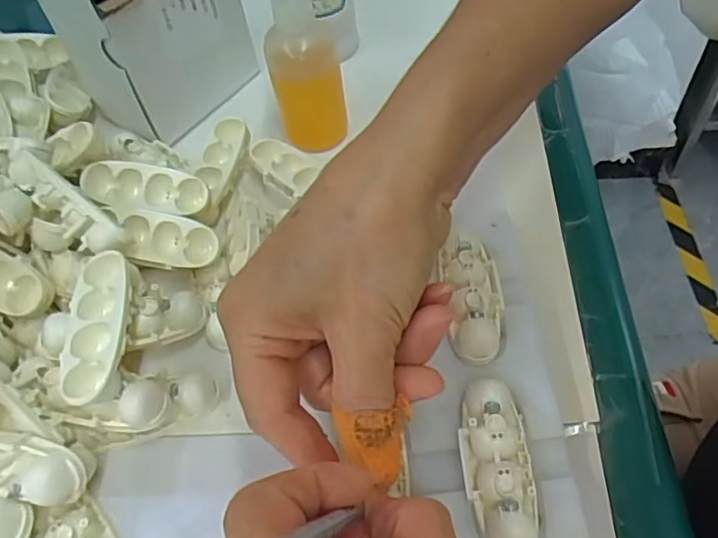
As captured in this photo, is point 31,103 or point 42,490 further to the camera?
point 31,103

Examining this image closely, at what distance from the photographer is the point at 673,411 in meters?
0.391

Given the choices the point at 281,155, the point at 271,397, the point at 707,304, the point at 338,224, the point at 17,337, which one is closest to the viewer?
the point at 338,224

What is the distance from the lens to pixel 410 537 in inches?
6.86

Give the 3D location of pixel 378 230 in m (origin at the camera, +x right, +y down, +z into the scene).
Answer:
(0.006, -0.012, 0.187)

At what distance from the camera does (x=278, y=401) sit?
0.693ft

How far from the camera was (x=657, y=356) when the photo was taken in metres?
1.109

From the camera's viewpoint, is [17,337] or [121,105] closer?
[17,337]

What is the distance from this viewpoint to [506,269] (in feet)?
0.906

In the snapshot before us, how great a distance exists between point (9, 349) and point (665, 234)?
1.338 metres

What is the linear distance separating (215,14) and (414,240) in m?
0.228

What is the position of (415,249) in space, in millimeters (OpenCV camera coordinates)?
(18, -6, 192)

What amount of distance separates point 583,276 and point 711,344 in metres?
1.012

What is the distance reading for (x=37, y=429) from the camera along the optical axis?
0.781 ft

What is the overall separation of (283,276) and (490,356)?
101 mm

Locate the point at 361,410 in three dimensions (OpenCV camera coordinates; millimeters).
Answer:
(1, 45, 200)

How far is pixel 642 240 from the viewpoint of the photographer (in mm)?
1325

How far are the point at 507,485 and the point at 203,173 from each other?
215mm

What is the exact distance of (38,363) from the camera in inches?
10.38

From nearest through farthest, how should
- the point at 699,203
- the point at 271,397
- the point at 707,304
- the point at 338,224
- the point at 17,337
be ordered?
the point at 338,224, the point at 271,397, the point at 17,337, the point at 707,304, the point at 699,203

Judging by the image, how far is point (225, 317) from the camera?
8.23 inches

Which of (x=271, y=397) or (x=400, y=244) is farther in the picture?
(x=271, y=397)

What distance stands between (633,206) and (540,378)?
1.239 m
